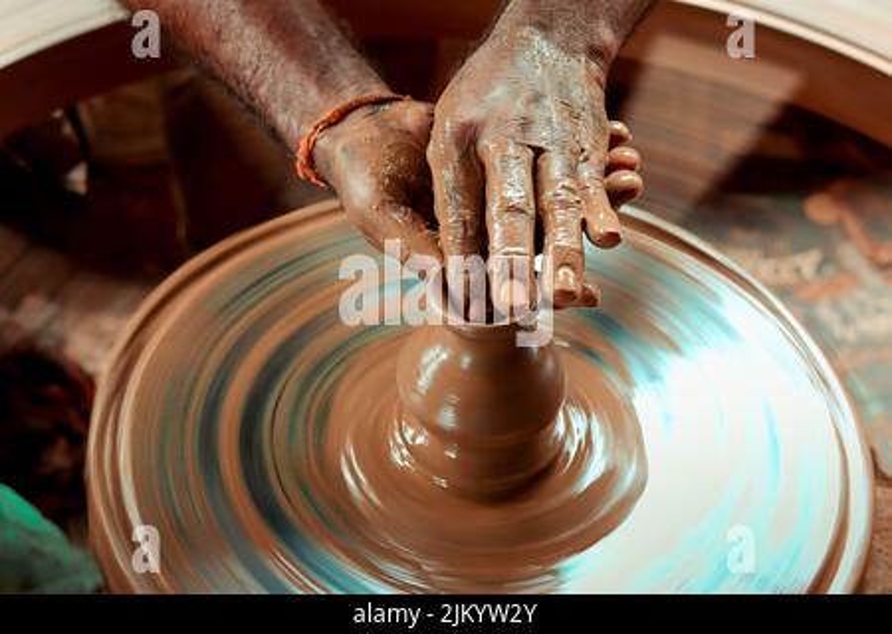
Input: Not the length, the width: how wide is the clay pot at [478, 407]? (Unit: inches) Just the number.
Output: 3.6
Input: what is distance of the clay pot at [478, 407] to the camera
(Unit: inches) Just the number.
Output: 31.9
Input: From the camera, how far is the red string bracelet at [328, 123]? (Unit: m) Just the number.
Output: 0.841
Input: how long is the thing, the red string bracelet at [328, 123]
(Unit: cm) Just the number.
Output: 6.8
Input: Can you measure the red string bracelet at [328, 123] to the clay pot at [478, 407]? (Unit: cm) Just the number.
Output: 16.4
